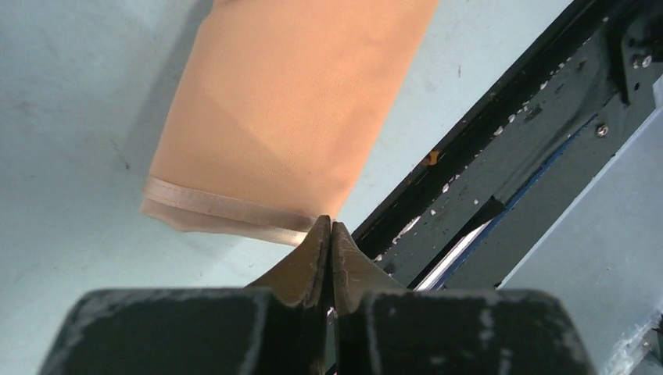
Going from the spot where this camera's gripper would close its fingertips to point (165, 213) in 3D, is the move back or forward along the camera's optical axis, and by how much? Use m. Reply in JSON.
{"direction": "back", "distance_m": 0.024}

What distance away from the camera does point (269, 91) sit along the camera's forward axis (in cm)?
13.1

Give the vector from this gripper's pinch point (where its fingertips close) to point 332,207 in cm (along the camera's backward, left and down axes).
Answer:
(-1.6, -0.1, -0.9)

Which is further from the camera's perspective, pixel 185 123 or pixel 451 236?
pixel 451 236

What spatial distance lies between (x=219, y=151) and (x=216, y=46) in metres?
0.039

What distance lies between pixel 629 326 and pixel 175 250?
0.586m

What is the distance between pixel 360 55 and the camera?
14.4cm

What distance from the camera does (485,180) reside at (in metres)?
0.235

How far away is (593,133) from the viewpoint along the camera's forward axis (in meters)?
0.266

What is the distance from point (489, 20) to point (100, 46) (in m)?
0.196

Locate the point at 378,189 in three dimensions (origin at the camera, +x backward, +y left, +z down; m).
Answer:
(-0.199, -0.026, 0.000)

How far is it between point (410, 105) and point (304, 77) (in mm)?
77

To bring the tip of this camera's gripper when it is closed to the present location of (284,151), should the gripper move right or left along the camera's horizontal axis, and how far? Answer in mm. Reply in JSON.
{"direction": "left", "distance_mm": 19}

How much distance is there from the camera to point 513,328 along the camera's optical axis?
31 millimetres

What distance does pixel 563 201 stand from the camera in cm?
28.0

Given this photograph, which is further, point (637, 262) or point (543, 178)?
point (637, 262)

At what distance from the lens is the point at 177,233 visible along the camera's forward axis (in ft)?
0.513

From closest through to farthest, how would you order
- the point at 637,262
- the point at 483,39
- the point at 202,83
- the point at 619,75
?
the point at 202,83 → the point at 483,39 → the point at 619,75 → the point at 637,262

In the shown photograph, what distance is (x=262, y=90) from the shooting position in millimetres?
130

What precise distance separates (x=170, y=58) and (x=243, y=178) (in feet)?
0.182

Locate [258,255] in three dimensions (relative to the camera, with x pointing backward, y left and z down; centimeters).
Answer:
(-17.9, 4.0, 3.6)

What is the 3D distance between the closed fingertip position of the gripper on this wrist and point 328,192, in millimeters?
19

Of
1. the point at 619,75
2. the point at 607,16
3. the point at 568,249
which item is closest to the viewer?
the point at 607,16

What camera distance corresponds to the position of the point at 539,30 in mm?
213

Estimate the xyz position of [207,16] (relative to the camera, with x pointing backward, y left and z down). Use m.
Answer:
(-0.125, 0.047, -0.065)

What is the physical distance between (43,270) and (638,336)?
68.3 centimetres

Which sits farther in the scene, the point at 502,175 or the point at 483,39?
the point at 502,175
